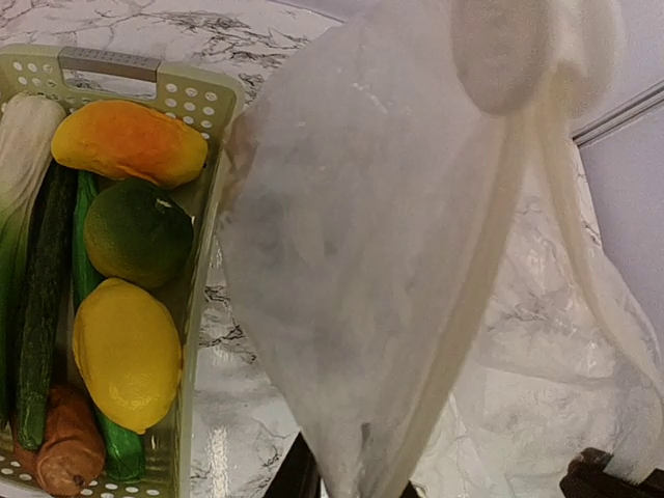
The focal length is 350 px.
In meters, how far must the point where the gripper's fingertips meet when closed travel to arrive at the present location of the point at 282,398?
0.176

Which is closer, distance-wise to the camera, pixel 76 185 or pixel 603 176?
pixel 76 185

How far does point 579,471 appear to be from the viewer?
0.081 metres

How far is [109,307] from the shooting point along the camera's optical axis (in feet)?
0.517

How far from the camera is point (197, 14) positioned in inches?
12.15

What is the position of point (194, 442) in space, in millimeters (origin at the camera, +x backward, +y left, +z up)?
(-217, 106, -136)

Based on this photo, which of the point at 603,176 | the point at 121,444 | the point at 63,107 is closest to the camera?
the point at 121,444

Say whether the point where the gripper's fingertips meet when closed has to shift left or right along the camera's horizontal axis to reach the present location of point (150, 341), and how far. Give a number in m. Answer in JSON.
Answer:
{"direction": "left", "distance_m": 0.100}

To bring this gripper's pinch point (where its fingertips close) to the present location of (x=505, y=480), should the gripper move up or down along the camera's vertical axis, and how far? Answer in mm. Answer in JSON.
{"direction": "down", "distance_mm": 218}

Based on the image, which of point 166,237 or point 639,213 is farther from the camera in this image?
point 639,213

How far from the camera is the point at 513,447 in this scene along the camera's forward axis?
34.7cm

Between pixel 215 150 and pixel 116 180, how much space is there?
85 millimetres

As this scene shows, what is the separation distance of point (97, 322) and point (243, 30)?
0.338 metres

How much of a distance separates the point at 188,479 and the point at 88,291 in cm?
13.6

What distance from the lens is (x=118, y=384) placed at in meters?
0.146

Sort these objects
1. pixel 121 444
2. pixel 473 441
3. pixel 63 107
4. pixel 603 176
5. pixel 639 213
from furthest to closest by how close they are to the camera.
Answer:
pixel 603 176
pixel 639 213
pixel 473 441
pixel 63 107
pixel 121 444

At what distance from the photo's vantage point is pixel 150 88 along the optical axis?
0.208 metres

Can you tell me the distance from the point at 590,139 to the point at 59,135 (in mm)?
873

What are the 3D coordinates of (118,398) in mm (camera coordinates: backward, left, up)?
(-146, 113, -73)

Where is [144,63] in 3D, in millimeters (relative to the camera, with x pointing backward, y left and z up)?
(-187, 131, 129)

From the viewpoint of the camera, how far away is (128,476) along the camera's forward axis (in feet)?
0.551

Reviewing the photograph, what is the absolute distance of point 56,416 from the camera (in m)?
0.140

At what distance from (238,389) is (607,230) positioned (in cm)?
71.2

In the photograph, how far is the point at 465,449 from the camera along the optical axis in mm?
324

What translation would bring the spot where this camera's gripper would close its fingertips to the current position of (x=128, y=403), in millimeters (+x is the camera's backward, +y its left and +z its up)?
(-55, 110, -23)

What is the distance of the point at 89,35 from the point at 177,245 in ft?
0.917
